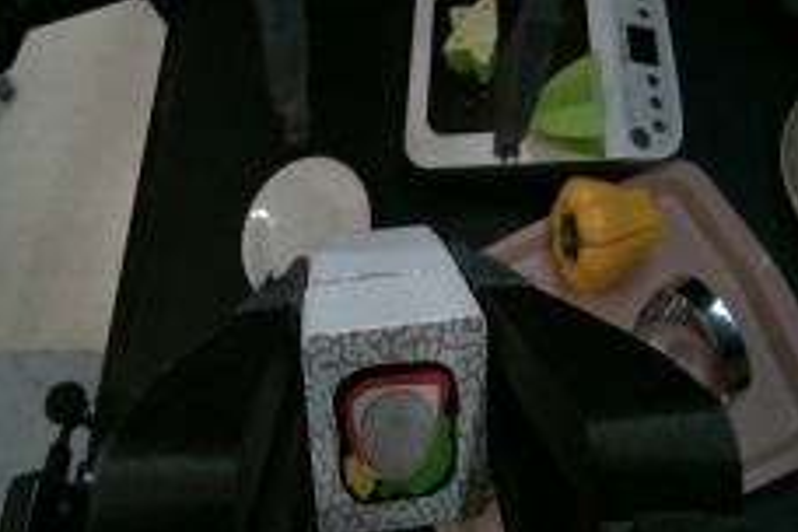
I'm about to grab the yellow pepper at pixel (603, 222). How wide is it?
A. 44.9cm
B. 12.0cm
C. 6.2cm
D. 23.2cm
C
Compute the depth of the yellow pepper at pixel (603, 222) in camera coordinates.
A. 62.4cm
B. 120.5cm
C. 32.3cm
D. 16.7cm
C
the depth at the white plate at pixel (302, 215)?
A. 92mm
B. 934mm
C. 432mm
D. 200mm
C
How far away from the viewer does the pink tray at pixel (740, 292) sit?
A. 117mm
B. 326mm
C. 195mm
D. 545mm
B
